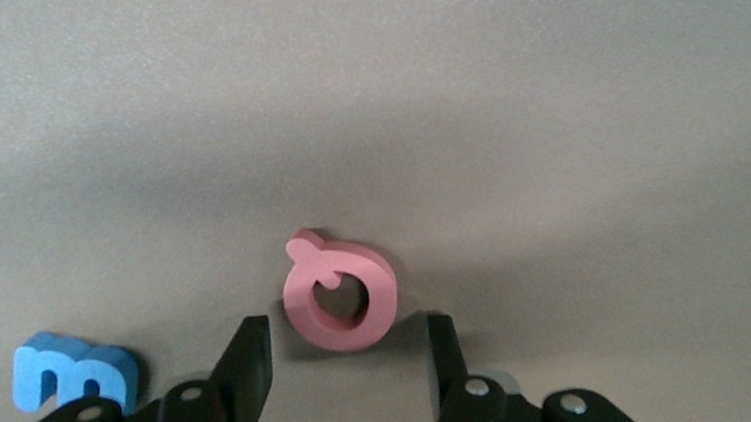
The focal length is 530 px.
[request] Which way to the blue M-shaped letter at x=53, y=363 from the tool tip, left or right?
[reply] Left, no doubt.
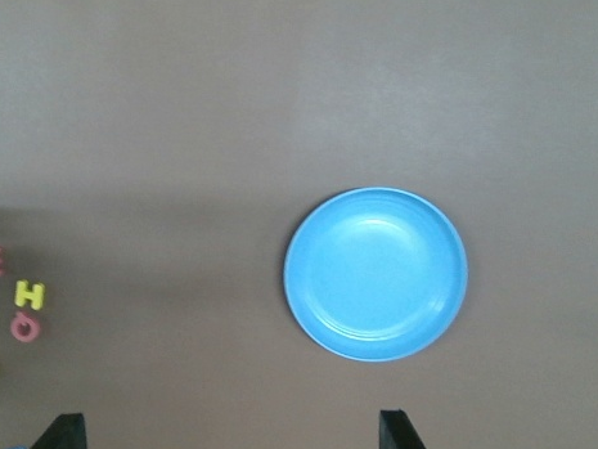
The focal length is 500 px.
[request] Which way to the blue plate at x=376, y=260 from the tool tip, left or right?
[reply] Right, no doubt.
